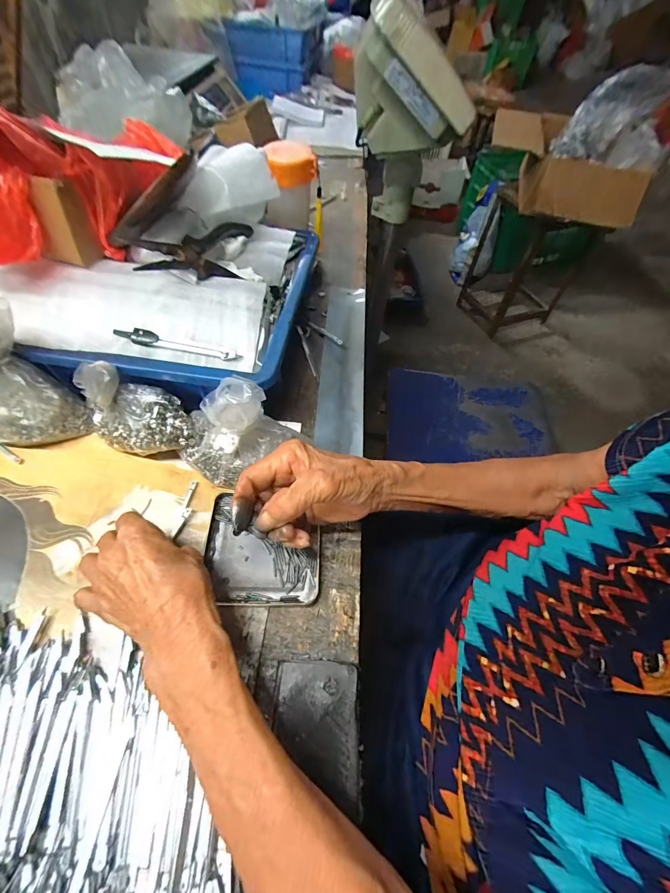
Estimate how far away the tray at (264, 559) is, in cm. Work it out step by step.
Edges: (205, 549), (320, 549)
Real size ≈ 10.0 cm
Size in the image = 320 - 205 = 115 px
Focal length ≈ 370 px
Distance = focal length · real size / size in the image = 370 · 10.0 / 115 = 32.2 cm
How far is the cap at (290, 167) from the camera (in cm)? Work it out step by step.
Edges: (267, 163), (317, 163)
Real size ≈ 6.9 cm
Size in the image = 317 - 267 = 50 px
Distance = focal length · real size / size in the image = 370 · 6.9 / 50 = 51.1 cm
